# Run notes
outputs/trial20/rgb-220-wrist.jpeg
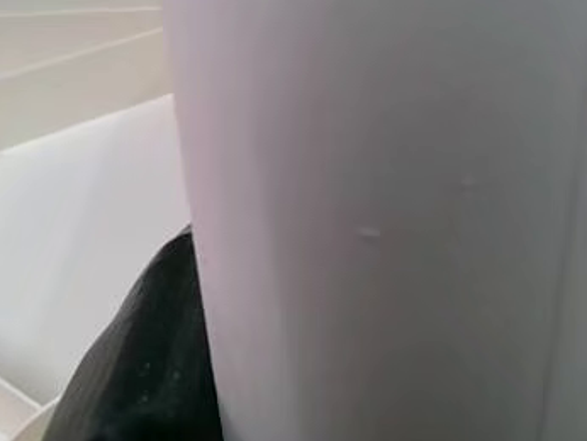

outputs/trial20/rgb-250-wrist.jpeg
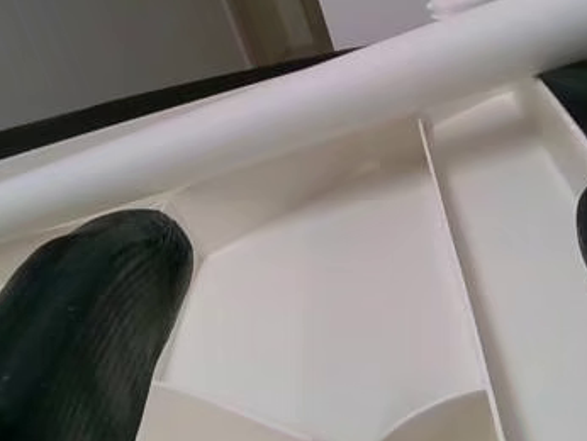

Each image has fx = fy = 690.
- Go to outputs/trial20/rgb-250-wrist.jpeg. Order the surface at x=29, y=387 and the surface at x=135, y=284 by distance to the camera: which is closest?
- the surface at x=29, y=387
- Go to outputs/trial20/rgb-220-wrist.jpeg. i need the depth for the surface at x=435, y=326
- about 5.2 centimeters
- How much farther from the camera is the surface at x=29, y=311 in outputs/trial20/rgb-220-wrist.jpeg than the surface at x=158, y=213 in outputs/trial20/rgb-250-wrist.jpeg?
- 11.5 centimeters
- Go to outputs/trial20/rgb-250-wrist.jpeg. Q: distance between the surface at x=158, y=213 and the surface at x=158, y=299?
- about 1.5 centimeters
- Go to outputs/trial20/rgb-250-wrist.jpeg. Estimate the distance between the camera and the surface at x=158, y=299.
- about 9.1 centimeters
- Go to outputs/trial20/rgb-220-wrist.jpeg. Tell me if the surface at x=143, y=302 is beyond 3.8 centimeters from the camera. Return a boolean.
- true
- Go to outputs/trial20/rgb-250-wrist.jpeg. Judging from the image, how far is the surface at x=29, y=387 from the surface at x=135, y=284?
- about 2.2 centimeters
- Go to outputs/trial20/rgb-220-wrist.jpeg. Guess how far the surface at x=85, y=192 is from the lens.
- about 26.3 centimeters
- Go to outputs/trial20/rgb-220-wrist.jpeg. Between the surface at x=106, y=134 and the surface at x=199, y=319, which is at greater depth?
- the surface at x=106, y=134
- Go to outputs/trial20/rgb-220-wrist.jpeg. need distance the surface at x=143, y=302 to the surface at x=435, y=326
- about 3.0 centimeters
